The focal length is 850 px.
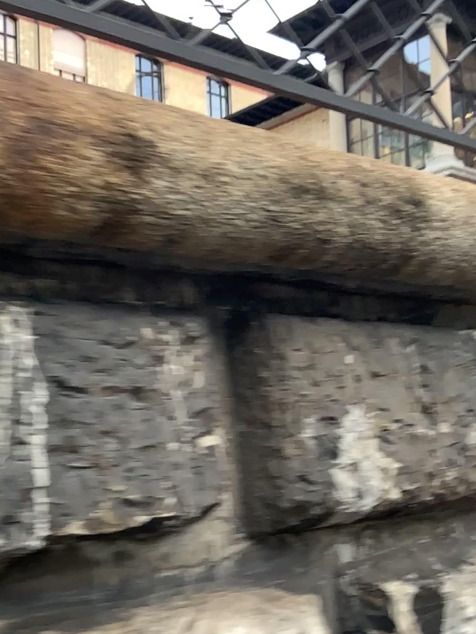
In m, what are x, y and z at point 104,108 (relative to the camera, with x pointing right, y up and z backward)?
(-0.15, 0.24, -1.00)

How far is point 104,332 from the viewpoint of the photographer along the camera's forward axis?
110cm

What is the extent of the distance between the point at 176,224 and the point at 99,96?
183 millimetres

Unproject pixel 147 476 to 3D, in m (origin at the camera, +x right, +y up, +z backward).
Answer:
(-0.12, -0.21, -1.10)

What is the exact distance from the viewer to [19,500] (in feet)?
3.20

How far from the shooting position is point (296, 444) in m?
1.30

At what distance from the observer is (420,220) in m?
1.41

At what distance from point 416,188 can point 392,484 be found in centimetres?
49

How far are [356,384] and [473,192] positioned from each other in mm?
420

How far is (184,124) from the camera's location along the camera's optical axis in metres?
1.08

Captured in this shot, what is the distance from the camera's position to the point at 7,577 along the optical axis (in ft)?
3.44

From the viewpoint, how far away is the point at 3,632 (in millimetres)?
986

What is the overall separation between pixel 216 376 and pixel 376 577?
1.57 feet

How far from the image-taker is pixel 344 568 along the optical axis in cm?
139

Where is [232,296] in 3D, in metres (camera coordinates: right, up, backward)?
(-0.01, 0.03, -1.36)

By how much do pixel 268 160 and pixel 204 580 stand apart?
601 millimetres

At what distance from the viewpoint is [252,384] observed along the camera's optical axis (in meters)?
1.30
